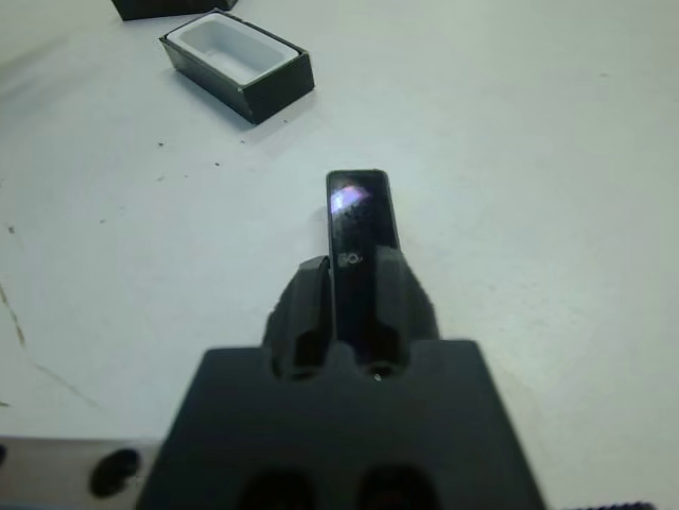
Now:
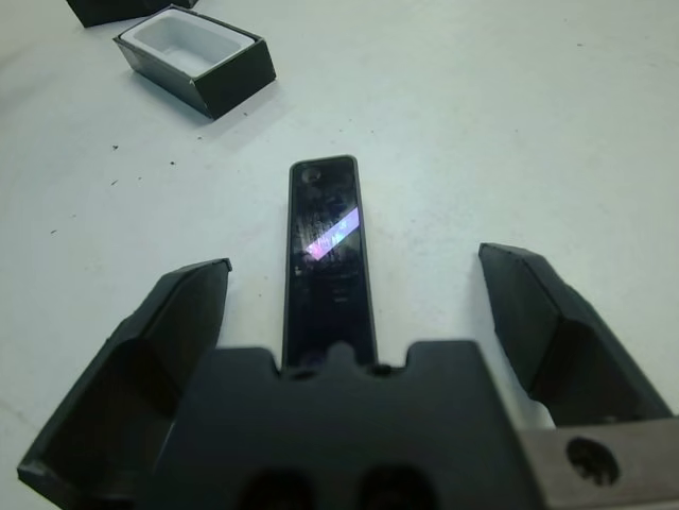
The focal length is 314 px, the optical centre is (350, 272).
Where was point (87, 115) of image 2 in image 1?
[131, 110]
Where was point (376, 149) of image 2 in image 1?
[407, 164]
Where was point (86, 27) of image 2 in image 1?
[125, 20]
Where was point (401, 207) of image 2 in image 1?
[430, 221]
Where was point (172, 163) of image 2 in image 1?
[216, 164]
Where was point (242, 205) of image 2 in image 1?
[282, 208]
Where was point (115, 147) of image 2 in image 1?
[160, 144]
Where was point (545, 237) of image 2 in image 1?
[563, 258]
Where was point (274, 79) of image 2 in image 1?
[313, 88]
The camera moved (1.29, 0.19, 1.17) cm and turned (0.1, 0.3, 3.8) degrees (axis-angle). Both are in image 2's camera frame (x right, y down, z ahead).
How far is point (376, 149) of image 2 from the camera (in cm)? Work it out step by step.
Match in image 1: (407, 164)
Lens distortion: small
With the camera's turn undone = (407, 164) rotated by (-0.1, -0.3, -3.8) degrees = (398, 161)
Shift in x = 398 - 376 = 22 px
Pixels from centre = 398 - 350 = 48 px
Depth = (focal length * move right - pixels from centre * move ahead) / shift = (314 * 1.29 - 48 * 1.17) / 22 = (405.06 - 56.16) / 22 = 348.9 / 22 = 15.9 cm
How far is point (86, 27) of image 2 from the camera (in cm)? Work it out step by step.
Match in image 1: (125, 20)
Lens distortion: too large to triangulate
Depth by eye ≈ 27.7 cm
